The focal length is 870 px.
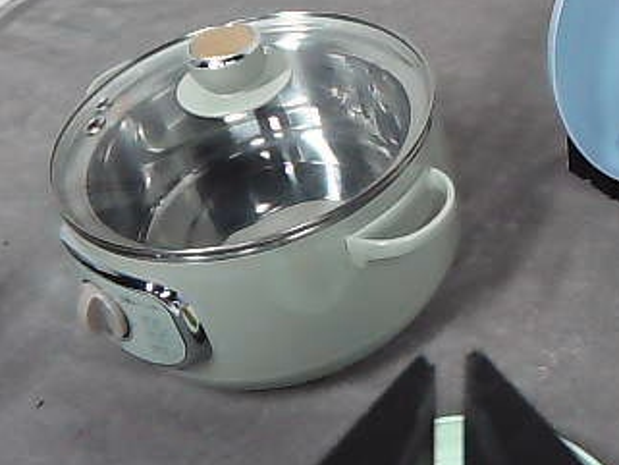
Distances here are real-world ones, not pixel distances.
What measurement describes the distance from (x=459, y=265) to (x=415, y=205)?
12.0 centimetres

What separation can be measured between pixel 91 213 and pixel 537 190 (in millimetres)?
317

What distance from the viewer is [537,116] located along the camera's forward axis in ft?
2.32

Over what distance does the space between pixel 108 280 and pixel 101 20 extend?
0.55 meters

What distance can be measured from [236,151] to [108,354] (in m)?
0.16

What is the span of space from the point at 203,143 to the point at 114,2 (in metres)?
0.48

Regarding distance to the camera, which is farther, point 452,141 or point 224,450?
point 452,141

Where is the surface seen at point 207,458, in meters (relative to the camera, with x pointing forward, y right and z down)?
(0.551, -0.059, 0.135)

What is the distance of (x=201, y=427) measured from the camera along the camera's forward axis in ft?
1.86

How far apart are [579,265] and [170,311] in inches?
10.71

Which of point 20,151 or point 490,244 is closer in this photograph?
point 490,244

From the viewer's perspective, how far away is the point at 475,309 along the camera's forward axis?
580 millimetres

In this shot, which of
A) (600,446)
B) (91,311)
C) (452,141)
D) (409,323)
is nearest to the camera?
(600,446)

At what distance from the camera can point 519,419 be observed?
4.07 inches

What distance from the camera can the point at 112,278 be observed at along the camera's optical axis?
0.52 meters

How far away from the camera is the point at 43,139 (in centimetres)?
84.2

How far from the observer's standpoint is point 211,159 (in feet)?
2.02

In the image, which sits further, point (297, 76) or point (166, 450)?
point (297, 76)

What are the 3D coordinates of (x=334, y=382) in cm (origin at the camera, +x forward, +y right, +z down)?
(56.6, 1.7, 9.5)

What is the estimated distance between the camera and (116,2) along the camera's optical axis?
101.8cm

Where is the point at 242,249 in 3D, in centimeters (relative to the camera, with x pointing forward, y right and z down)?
(47.6, -3.5, 0.9)

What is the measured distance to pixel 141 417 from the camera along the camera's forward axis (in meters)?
0.58

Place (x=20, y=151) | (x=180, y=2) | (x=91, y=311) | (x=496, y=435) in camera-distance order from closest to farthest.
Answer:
(x=496, y=435)
(x=91, y=311)
(x=20, y=151)
(x=180, y=2)
